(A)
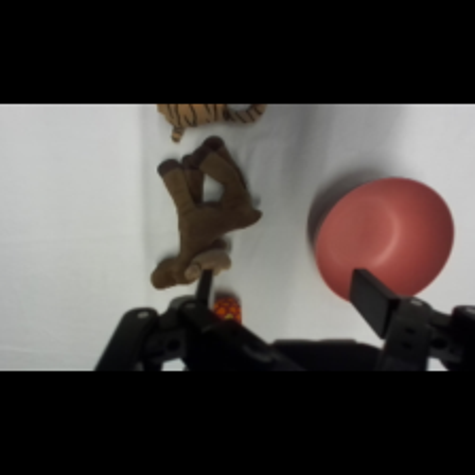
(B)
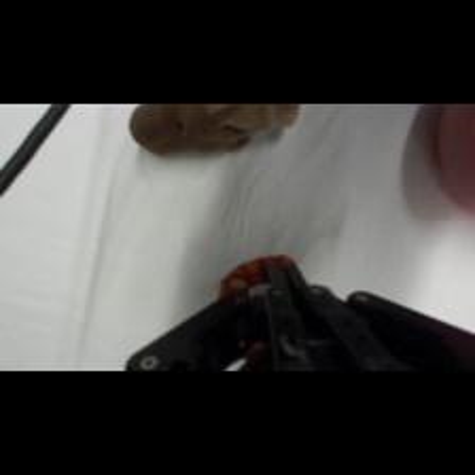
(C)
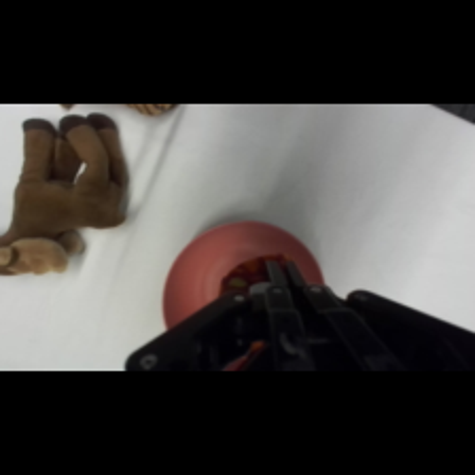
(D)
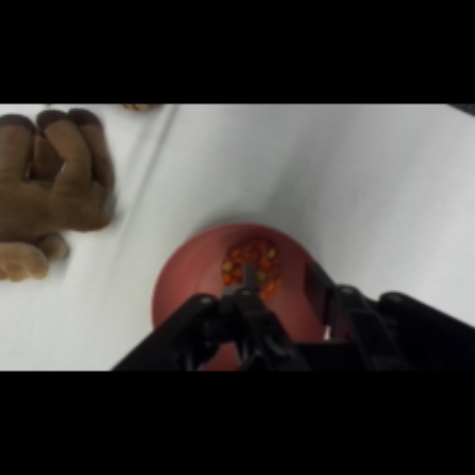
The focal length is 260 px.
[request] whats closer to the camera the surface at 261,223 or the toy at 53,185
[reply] toy at 53,185
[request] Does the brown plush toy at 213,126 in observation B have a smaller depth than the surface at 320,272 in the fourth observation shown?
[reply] no
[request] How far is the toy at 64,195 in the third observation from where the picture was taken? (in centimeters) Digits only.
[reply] 25.9
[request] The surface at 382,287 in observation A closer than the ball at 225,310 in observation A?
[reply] yes
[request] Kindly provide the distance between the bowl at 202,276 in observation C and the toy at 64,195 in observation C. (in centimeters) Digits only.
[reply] 16.9
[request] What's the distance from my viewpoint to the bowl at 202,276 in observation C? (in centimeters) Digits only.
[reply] 31.4
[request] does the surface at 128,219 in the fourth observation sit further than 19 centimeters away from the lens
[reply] yes
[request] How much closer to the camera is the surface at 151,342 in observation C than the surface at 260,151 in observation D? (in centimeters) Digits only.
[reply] 20.2
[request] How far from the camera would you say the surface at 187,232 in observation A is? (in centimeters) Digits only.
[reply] 34.4
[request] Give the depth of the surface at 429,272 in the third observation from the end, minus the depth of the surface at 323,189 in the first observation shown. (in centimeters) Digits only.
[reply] -12.6
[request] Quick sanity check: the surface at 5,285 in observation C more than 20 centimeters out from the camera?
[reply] yes
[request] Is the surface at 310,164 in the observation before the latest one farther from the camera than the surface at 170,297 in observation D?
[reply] yes
